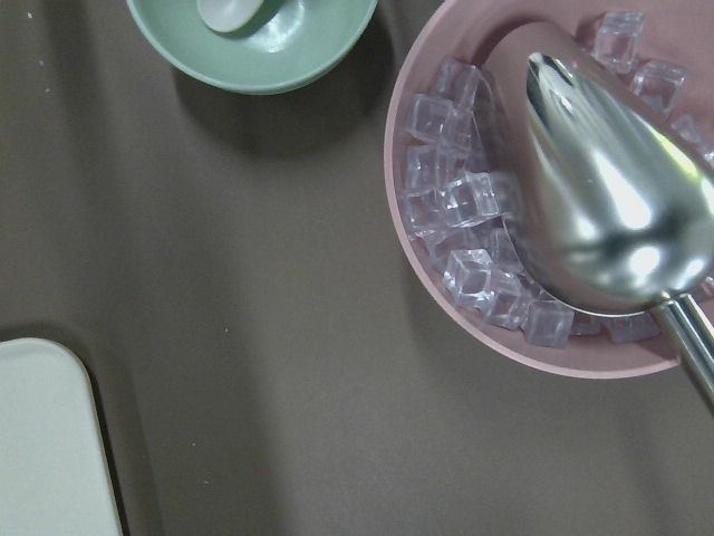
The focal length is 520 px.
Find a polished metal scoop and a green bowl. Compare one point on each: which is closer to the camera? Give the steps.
Polished metal scoop: pixel (606, 194), depth ≈ 23.3 cm
Green bowl: pixel (293, 39), depth ≈ 31.4 cm
Comparison: 23.3 < 31.4
Answer: polished metal scoop
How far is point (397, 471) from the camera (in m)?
0.329
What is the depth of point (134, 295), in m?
0.323
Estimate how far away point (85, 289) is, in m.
0.322
